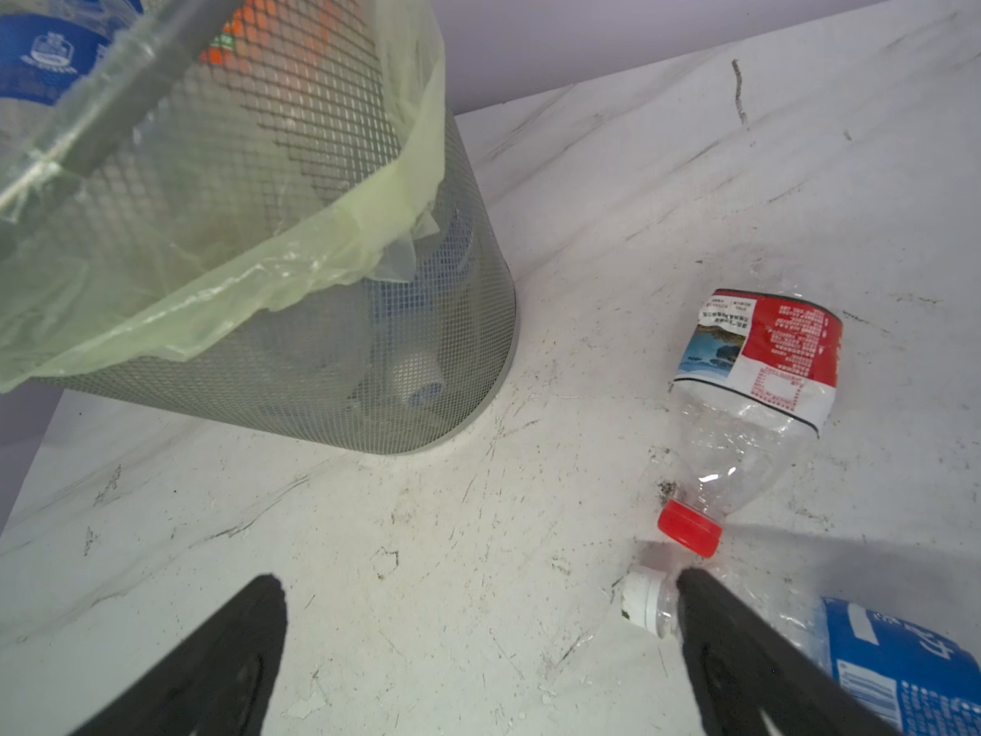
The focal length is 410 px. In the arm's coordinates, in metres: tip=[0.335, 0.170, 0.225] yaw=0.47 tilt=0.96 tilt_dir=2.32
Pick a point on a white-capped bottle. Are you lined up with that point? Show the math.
White-capped bottle: pixel (887, 663)
Spot straight below the gripper: (594, 577)
Error right in the image ≈ 0.123 m
Error up in the image ≈ -0.027 m
Image right, in the arm's axes = (cos(yaw), sin(yaw)) = (cos(0.47), sin(0.47)) = (0.892, 0.453)
Image up, in the arm's axes = (-sin(yaw), cos(yaw)) = (-0.453, 0.892)
Move = error right × image right + error up × image up = 0.123 × (0.892, 0.453) + (-0.027) × (-0.453, 0.892) = (0.122, 0.032) m
Target = tip + move = (0.335, 0.170) + (0.122, 0.032) = (0.457, 0.202) m
Distance to move = √(0.122² + 0.032²) = 0.126 m
Lined up (within 0.02 m)? 0.126 ≥ 0.02, so no
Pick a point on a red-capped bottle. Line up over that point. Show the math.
Red-capped bottle: pixel (753, 382)
Spot straight below the gripper: (594, 577)
Error right in the image ≈ 0.107 m
Error up in the image ≈ 0.097 m
Image right, in the arm's axes = (cos(yaw), sin(yaw)) = (cos(0.47), sin(0.47)) = (0.892, 0.453)
Image up, in the arm's axes = (-sin(yaw), cos(yaw)) = (-0.453, 0.892)
Move = error right × image right + error up × image up = 0.107 × (0.892, 0.453) + 0.097 × (-0.453, 0.892) = (0.052, 0.135) m
Target = tip + move = (0.335, 0.170) + (0.052, 0.135) = (0.387, 0.305) m
Distance to move = √(0.052² + 0.135²) = 0.145 m
Lined up before moving (within 0.02 m)? 0.145 ≥ 0.02, so no
